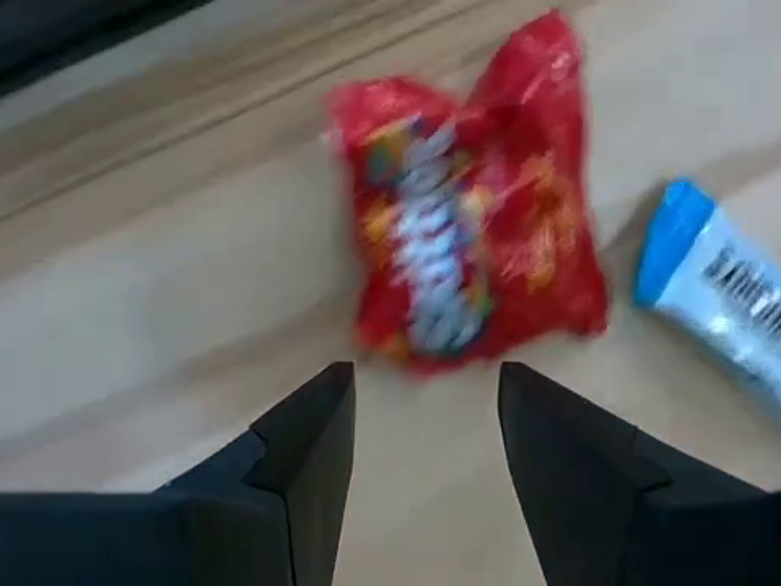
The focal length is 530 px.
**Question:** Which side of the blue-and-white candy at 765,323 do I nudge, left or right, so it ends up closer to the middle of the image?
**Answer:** Right.

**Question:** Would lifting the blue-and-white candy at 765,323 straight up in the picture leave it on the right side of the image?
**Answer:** Yes.

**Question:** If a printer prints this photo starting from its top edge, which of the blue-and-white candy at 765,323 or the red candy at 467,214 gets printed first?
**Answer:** The red candy.

